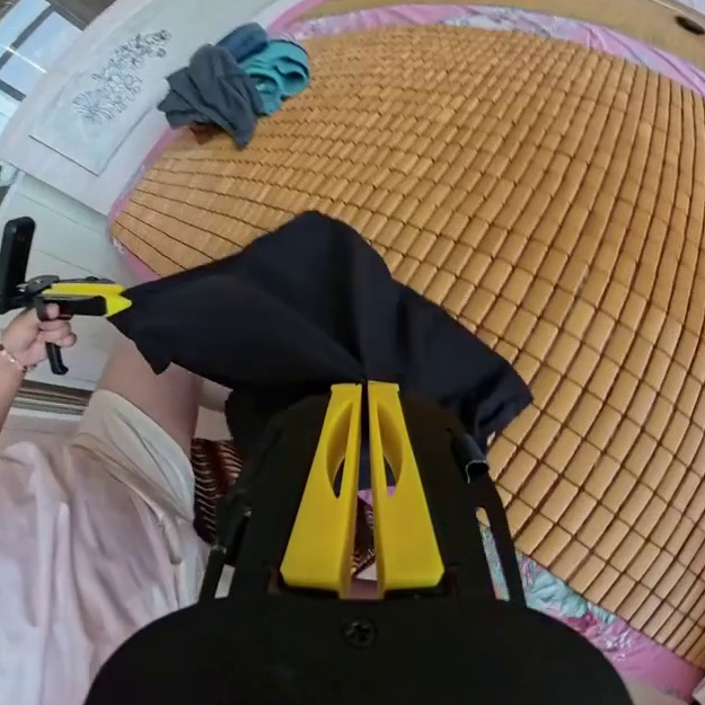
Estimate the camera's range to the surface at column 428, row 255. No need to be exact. 36 centimeters
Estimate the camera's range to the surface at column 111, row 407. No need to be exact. 39 centimeters
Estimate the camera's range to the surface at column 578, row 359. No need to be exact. 26 centimeters
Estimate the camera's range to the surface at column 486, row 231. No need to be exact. 33 centimeters
